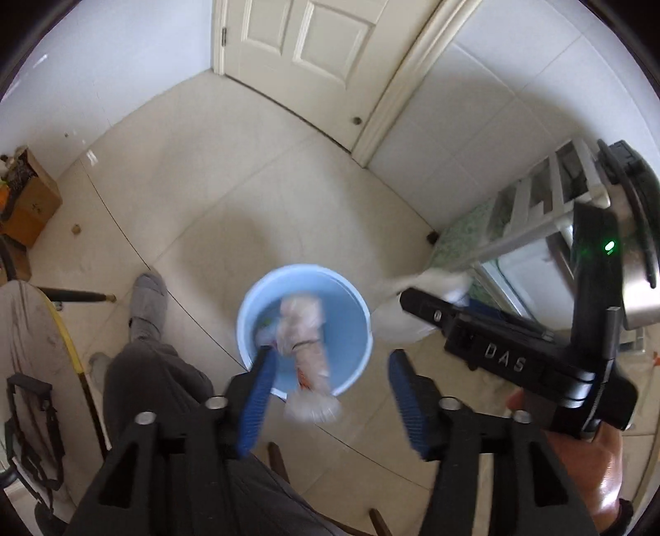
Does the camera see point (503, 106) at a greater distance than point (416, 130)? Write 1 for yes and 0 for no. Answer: 0
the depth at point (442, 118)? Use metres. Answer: 0.639 m
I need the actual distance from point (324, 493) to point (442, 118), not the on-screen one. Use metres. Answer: 1.236 m
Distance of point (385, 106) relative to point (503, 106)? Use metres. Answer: 0.396 m
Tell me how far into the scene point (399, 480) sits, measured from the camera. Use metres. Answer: 0.723 m
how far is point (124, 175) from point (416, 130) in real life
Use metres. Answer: 1.074 m
